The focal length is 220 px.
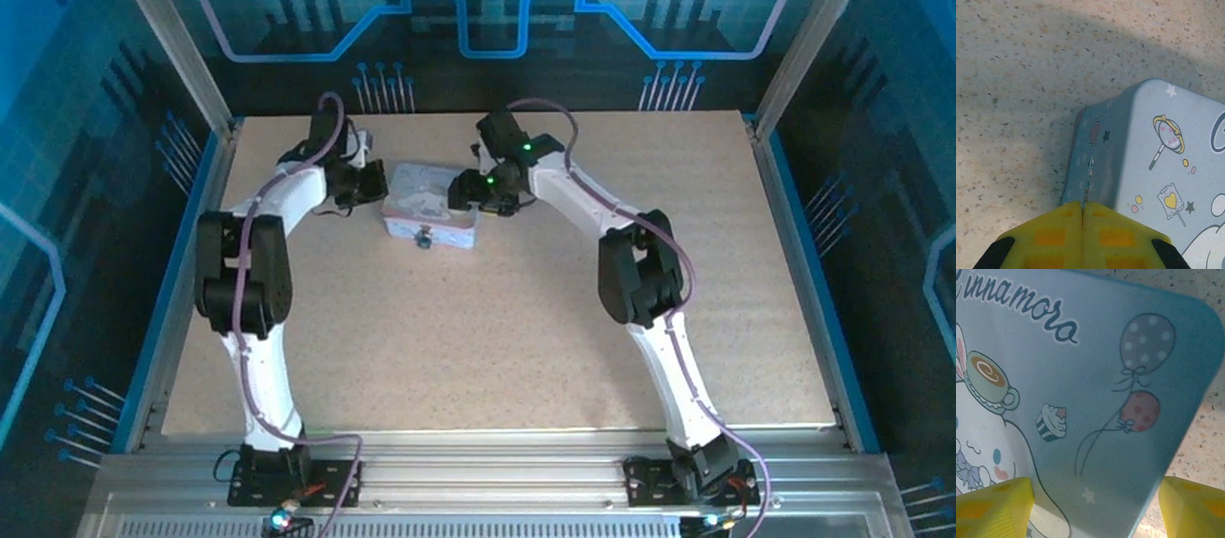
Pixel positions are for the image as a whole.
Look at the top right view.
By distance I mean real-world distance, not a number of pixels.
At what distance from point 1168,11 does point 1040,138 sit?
0.172m

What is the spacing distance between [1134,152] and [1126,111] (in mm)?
20

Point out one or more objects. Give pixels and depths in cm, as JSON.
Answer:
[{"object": "tin", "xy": [1169, 168], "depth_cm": 10.9}, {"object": "key", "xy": [1089, 177], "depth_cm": 12.2}, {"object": "table", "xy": [985, 112], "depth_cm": 13.8}]

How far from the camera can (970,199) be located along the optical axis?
0.133 meters

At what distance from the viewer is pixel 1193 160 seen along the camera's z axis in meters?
0.116

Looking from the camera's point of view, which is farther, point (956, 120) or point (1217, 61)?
point (1217, 61)

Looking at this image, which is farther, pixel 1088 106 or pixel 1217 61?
pixel 1217 61

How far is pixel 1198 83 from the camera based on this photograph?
22.0 centimetres

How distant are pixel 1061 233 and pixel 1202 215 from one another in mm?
84

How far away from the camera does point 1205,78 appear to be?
0.738 feet

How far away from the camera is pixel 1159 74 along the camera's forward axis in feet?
0.655

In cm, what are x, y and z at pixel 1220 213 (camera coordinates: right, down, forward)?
(7.1, 4.3, 12.2)

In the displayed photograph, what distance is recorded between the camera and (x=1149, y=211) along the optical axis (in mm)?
103

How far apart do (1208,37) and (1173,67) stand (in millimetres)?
64

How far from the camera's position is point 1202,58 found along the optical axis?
22.4 cm

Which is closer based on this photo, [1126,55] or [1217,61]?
[1126,55]

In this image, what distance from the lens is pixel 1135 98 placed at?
105 millimetres

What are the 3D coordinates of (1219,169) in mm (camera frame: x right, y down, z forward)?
(70, 19, 123)
